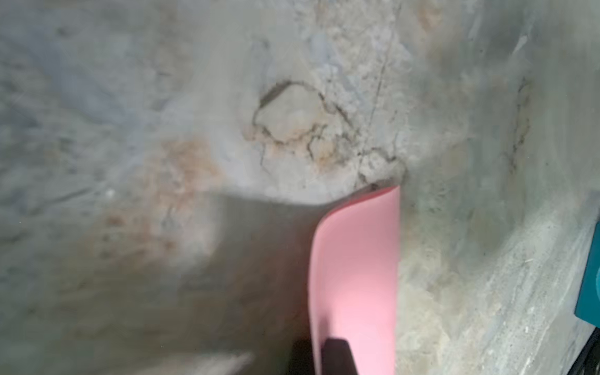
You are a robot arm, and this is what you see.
Let me know the depth of the spot at pixel (111, 159).
Answer:
About 6 cm.
Which object, the spot at pixel (170, 157) or the spot at pixel (303, 278), has more distance to the camera?
Answer:
The spot at pixel (303, 278).
Which is nearer to the camera, would you say: the spot at pixel (473, 263) or the spot at pixel (287, 60)?
Answer:
The spot at pixel (287, 60).
Does the spot at pixel (538, 214) appear deeper in the image than the spot at pixel (171, 61)? (yes/no)
Answer:
Yes.
